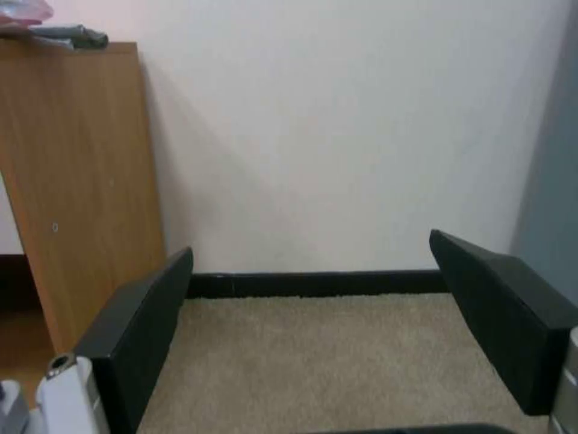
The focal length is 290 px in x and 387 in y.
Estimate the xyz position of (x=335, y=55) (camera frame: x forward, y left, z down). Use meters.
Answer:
(0.574, -0.091, -0.241)

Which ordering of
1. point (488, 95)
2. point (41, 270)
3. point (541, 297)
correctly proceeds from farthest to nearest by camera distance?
1. point (488, 95)
2. point (41, 270)
3. point (541, 297)

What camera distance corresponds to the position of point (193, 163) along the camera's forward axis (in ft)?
2.08

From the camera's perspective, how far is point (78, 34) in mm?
302

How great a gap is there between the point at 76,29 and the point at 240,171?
368 mm

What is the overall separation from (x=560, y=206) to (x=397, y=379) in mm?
417

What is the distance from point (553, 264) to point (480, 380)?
0.24 metres

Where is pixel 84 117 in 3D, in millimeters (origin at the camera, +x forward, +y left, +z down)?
(401, 284, -104)

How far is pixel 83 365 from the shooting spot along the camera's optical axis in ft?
0.22

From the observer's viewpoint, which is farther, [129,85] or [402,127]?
[402,127]

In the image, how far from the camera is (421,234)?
27.68 inches

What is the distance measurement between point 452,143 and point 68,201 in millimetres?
701

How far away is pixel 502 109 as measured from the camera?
2.016 feet

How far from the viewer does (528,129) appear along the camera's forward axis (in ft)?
2.07

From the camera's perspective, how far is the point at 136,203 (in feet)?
1.81

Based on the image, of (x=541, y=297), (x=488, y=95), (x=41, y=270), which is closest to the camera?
(x=541, y=297)

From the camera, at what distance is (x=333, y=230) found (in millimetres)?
694

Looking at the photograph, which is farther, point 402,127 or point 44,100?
point 402,127

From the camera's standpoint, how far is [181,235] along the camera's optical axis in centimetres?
68.9

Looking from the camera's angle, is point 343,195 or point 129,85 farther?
point 343,195

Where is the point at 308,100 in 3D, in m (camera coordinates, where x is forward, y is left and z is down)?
(0.600, -0.039, -0.181)

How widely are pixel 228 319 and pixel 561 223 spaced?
714 millimetres

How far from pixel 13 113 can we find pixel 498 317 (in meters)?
0.41
